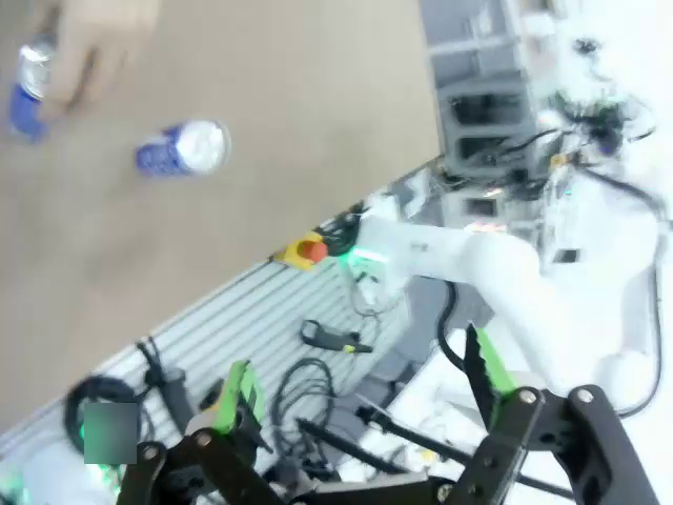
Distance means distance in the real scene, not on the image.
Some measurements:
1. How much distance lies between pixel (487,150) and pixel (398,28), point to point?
It's about 91.8 inches.
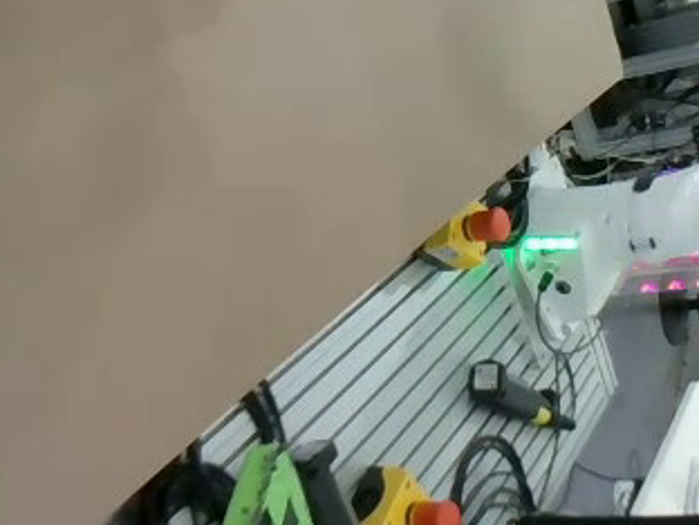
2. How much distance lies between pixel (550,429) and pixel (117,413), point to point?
It's about 31.6 inches.
